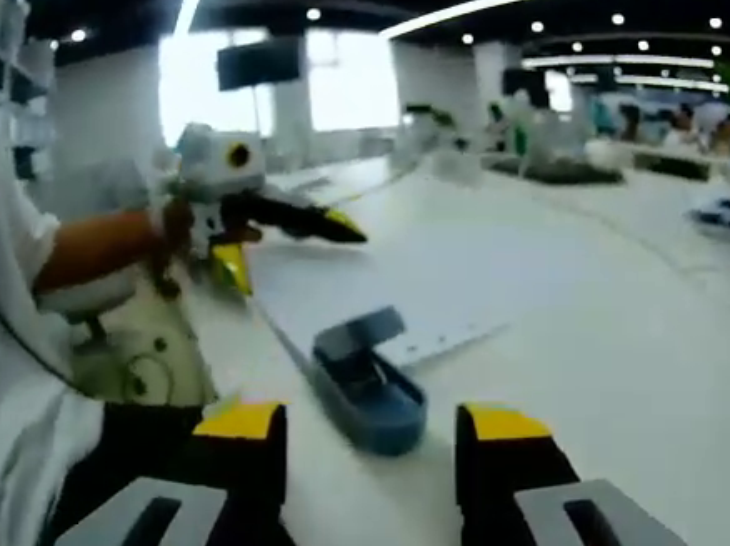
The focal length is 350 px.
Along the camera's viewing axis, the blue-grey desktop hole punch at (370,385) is 0.135 m out.
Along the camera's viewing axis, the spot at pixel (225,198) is 0.327 m out.
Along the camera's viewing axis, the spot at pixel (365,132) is 4.789 m out.
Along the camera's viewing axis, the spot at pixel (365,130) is 4.788 m out.
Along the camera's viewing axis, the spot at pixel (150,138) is 3.561 m out.
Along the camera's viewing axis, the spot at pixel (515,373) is 0.162 m out.
